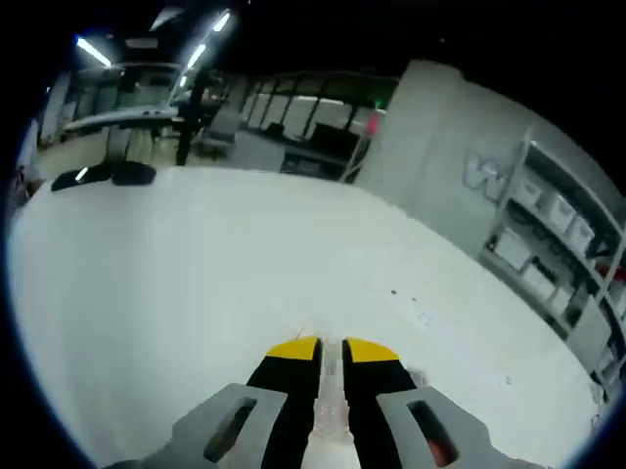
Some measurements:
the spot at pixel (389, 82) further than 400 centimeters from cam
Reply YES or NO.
NO
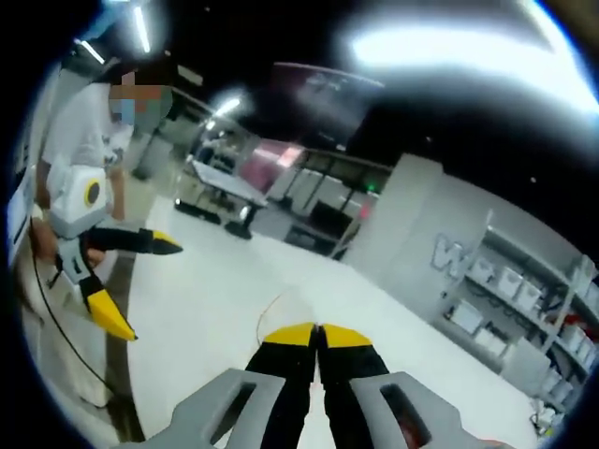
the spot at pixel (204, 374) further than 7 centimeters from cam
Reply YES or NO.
YES
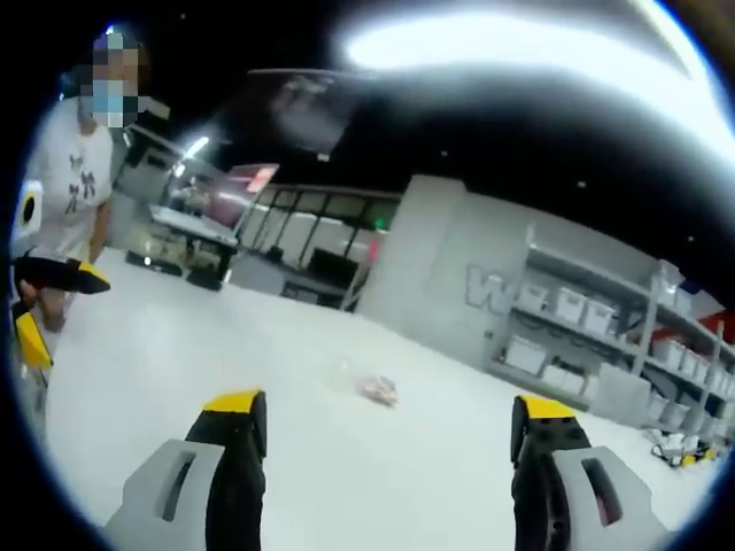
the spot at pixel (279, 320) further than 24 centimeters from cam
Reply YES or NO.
YES
